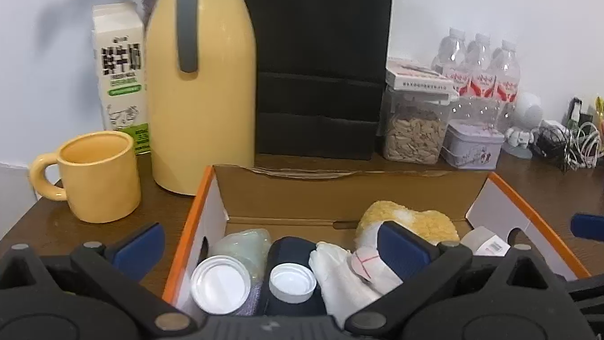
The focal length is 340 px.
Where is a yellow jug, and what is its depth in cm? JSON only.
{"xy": [192, 116], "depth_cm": 36.4}
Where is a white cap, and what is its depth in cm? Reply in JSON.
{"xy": [220, 280], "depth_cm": 21.3}
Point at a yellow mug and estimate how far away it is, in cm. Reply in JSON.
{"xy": [98, 164], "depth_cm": 31.3}
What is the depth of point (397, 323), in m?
0.06
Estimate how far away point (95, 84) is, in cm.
62.7
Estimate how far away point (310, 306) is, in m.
0.19
